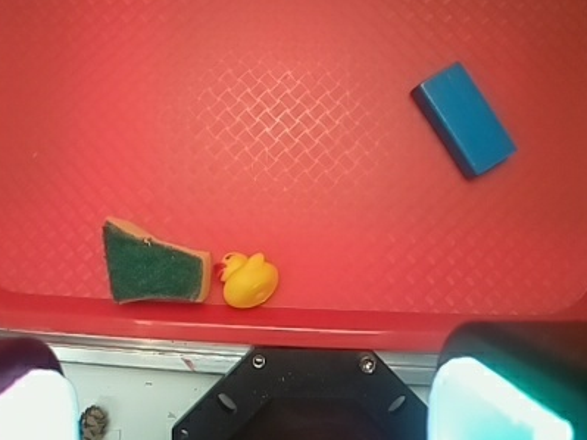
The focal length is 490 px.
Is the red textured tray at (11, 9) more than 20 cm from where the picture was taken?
yes
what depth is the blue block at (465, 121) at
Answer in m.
0.282 m
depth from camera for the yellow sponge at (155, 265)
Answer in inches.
9.9 in
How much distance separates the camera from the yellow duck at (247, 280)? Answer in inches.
10.2 in
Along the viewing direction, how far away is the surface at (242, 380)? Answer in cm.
26.8 cm
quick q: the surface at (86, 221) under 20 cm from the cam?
no
